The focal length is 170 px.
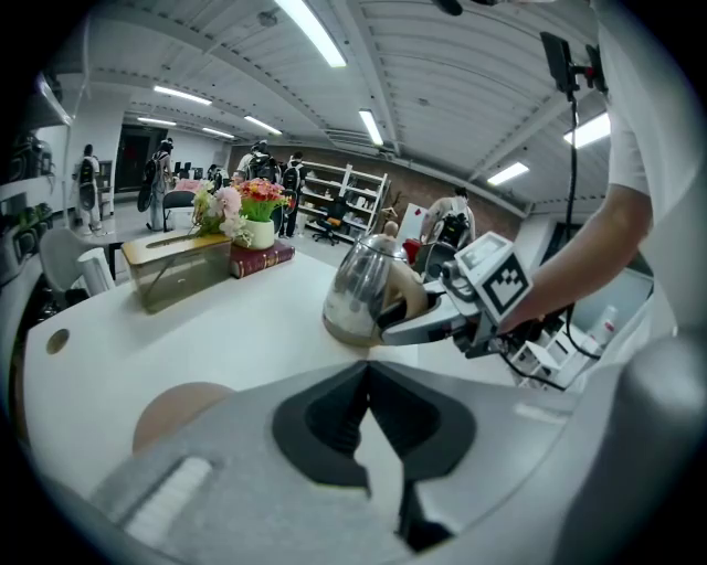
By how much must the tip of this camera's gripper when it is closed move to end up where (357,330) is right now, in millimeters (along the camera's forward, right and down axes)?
(175, -15, 33)

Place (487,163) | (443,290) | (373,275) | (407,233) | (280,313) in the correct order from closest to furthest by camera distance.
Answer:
(443,290) < (373,275) < (280,313) < (487,163) < (407,233)

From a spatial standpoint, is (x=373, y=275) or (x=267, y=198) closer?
(x=373, y=275)

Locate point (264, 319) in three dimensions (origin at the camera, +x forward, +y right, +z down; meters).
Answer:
(0.280, -0.180, 0.071)

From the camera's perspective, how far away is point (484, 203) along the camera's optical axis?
3.603m

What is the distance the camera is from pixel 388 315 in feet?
0.790

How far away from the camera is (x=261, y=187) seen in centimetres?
36.5

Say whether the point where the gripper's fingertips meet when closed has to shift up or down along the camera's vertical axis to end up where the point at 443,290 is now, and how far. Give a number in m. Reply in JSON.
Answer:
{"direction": "up", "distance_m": 0.040}

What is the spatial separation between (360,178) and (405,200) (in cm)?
137.0

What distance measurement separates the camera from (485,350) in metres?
0.200

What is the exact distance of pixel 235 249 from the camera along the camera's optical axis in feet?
1.239

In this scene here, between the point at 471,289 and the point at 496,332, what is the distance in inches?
2.44

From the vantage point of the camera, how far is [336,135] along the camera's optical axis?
345.7cm

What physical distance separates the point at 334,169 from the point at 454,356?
4.871 m

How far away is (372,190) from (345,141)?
152.2 centimetres

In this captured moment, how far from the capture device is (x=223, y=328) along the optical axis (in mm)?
225

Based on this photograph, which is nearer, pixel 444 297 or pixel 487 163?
pixel 444 297

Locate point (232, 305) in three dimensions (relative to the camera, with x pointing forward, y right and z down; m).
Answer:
(0.276, -0.251, 0.046)

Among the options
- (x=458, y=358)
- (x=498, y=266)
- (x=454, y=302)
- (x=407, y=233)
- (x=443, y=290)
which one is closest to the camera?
(x=498, y=266)

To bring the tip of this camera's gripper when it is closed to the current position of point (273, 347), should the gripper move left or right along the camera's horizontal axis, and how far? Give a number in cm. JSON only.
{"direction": "left", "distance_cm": 14.9}

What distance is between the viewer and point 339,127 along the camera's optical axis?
321.7 centimetres

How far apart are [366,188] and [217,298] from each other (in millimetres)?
4724

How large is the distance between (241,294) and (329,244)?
3708 mm

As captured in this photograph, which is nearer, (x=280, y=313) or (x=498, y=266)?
(x=498, y=266)

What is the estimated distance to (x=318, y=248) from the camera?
328.0cm

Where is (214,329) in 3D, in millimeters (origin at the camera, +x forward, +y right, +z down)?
(216, -241, 79)

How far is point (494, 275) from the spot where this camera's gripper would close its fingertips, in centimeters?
14.3
